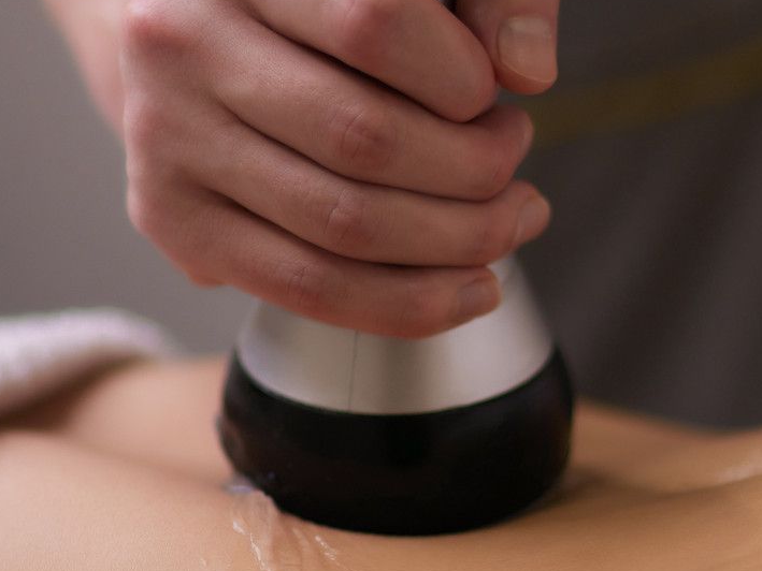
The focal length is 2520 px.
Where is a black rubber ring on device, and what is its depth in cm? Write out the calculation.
Position in the image: (403, 455)
Edge pixels: (231, 458), (565, 455)
Apparent size = √((565 − 231)² + (458 − 455)²) = 334 px
Real size ≈ 8.1 cm
Depth = focal length × real size / apparent size = 2520 × 8.1 / 334 = 61.1 cm
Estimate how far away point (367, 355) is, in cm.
59.5
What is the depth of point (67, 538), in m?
0.612
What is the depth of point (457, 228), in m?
0.576
